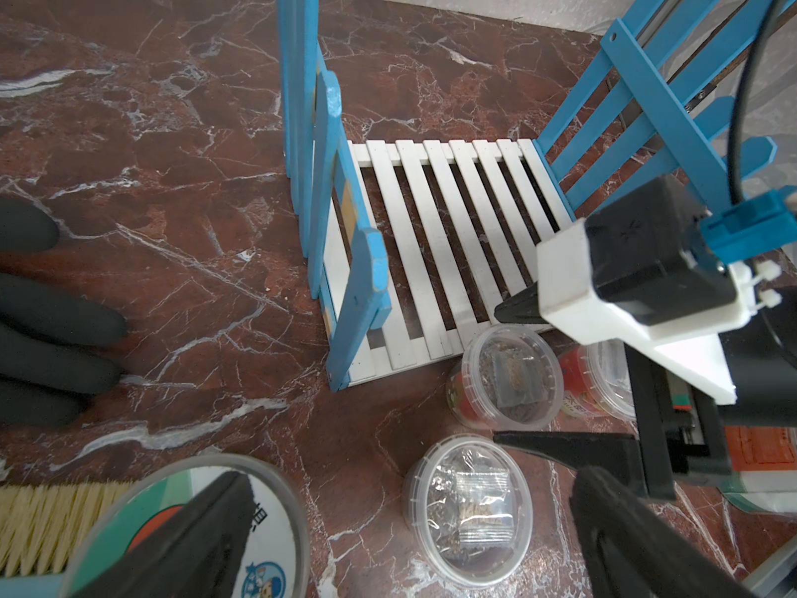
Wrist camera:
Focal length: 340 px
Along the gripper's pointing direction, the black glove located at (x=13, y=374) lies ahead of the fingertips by 8.5 centimeters.
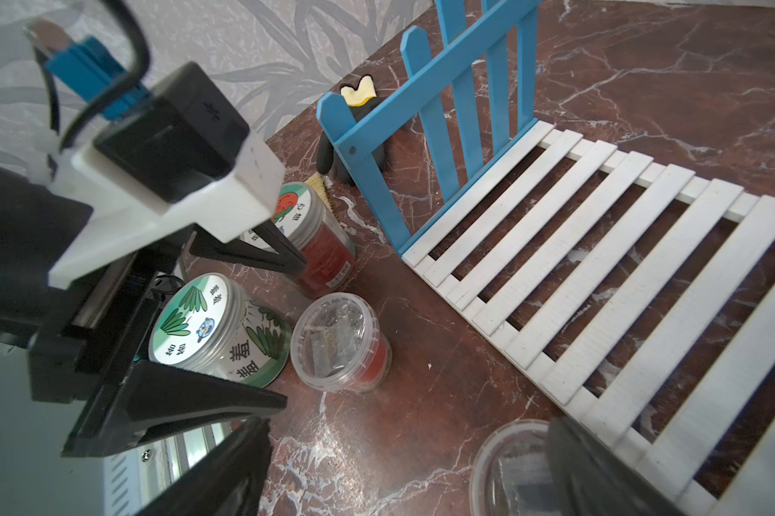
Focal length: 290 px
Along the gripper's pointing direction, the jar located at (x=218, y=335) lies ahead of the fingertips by 12.1 centimeters.
